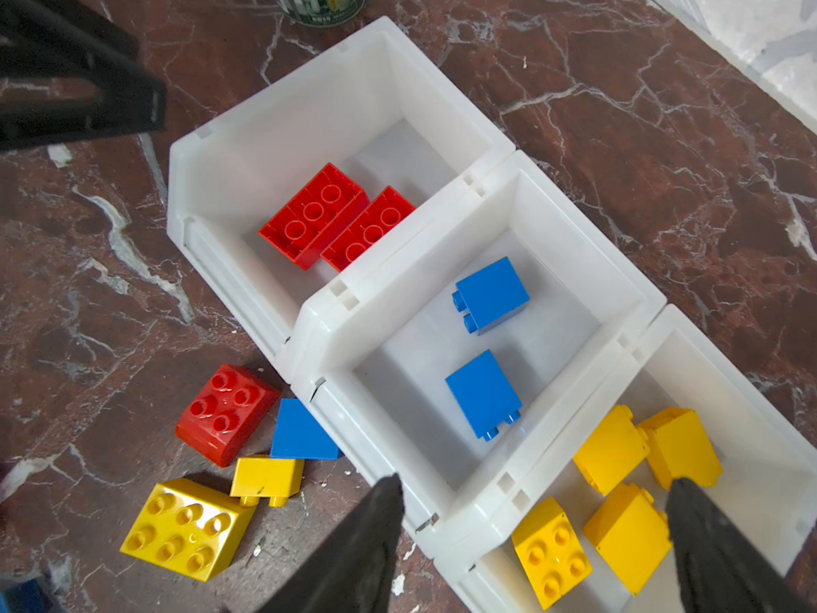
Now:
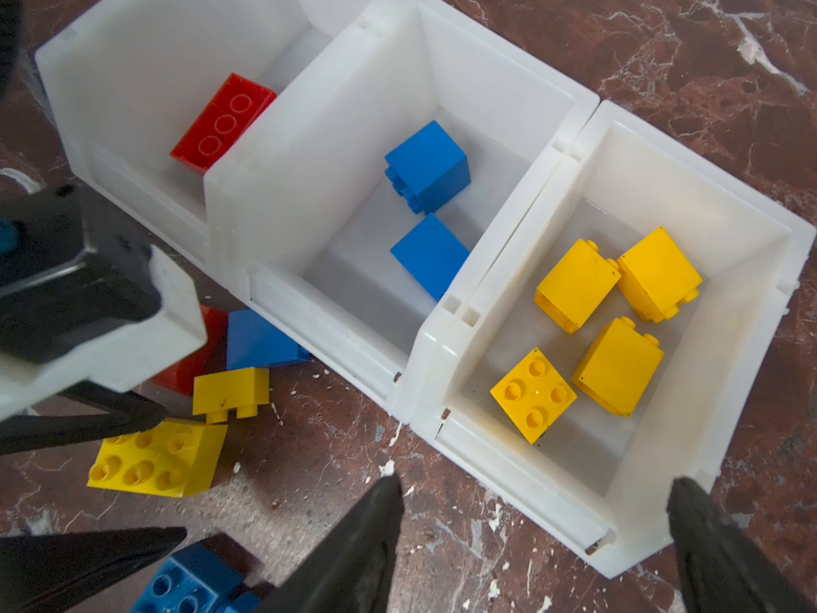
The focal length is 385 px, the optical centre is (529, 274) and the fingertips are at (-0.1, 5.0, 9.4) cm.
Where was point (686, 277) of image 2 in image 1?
[710, 467]
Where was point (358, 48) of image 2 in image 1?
[461, 201]
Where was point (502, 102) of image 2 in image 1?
[572, 259]
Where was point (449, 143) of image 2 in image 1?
[516, 282]
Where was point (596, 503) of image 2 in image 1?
out of view
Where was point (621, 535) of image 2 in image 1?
out of view
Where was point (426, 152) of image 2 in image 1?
[494, 288]
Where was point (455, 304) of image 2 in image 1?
[508, 483]
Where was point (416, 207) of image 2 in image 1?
[473, 331]
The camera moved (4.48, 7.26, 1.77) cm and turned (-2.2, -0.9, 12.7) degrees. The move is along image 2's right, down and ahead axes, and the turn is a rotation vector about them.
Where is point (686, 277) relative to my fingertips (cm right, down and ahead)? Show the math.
Match in image 1: (710, 467)
Lens distortion: small, but non-square pixels can throw off triangulation
Estimated depth ~ 22.2 cm
Right of the camera = (x - centre x) * depth / focal length = (686 - 529) * 22.2 / 385 = 9.1 cm
Down from the camera = (y - centre y) * depth / focal length = (277 - 274) * 22.2 / 385 = 0.2 cm
From the fingertips = (right, down, depth) - fingertips = (9.1, 0.2, 22.2) - (-0.1, 5.0, 9.4) = (9.2, -4.8, 12.8) cm
Is that point where the fingertips would close? no
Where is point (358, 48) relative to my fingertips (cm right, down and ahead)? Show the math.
Match in image 1: (461, 201)
Lens distortion: small
Without the rotation = (461, 201) rotated by (2.2, 0.9, -12.7) degrees = (451, 202)
Disparity in y = 202 - 48 = 154 px
Pixels from centre = 202 - 274 = -72 px
Depth = (focal length * move down - pixels from centre * move ahead) / disparity = (385 * 7.26 - (-72) * 1.77) / 154 = (2795.1 - (-127.44)) / 154 = 2922.54 / 154 = 19.0 cm
Right of the camera ~ -8.5 cm
Down from the camera ~ -10.5 cm
From the fingertips = (right, down, depth) - fingertips = (-8.5, -10.5, 19.0) - (-0.1, 5.0, 9.4) = (-8.4, -15.5, 9.6) cm
Is that point where the fingertips would close? no
